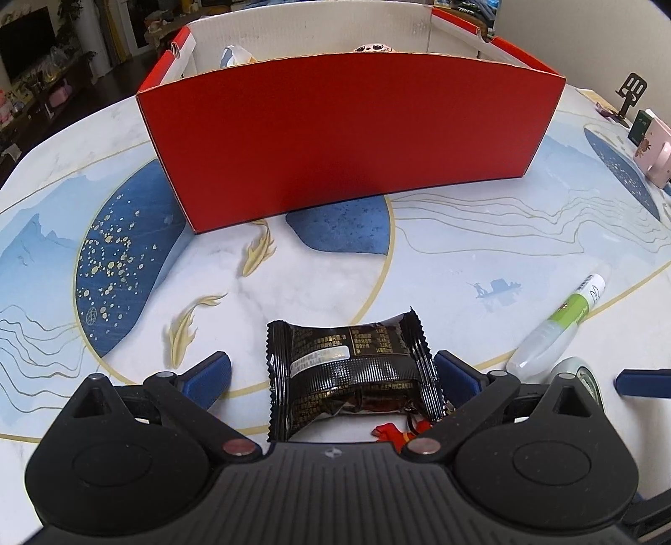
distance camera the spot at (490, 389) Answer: 8.2 cm
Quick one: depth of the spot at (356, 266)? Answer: 18.4 cm
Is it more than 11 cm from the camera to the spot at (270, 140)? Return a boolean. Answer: True
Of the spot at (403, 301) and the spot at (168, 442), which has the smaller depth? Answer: The spot at (168, 442)
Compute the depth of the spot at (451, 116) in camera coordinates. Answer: 16.3 cm
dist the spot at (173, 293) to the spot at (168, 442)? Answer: 13.5 cm
